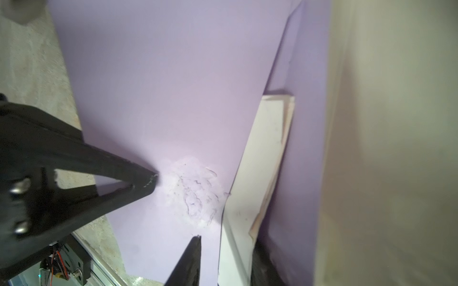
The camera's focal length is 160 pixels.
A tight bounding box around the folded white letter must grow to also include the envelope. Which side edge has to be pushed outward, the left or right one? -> Left.
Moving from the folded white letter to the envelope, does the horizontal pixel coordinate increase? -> No.
